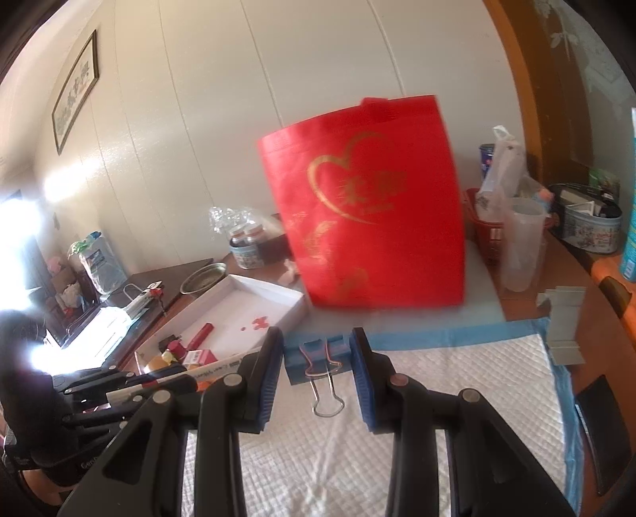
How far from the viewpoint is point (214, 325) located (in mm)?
471

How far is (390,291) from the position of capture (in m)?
0.330

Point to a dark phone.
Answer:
[600,434]

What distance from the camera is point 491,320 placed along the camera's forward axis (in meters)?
0.286

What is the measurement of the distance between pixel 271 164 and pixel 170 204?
3.054ft

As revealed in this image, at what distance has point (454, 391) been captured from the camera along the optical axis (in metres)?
0.226

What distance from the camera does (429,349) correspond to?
29.0 cm

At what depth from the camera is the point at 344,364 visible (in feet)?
0.376

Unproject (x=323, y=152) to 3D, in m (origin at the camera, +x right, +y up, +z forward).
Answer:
(0.008, 0.126, 0.244)

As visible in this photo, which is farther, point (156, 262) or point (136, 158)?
point (156, 262)

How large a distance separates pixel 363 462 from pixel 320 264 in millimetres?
269

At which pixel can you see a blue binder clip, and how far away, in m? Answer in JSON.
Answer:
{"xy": [316, 356], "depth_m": 0.116}

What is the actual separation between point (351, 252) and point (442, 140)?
0.180 m

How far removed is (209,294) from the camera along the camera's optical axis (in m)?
0.530

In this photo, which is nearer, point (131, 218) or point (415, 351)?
point (415, 351)

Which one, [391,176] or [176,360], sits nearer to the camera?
[391,176]

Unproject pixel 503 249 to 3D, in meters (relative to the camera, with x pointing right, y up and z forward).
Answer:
(0.301, 0.031, 0.309)

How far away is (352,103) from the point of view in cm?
59.2

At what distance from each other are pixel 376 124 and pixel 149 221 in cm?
128.8
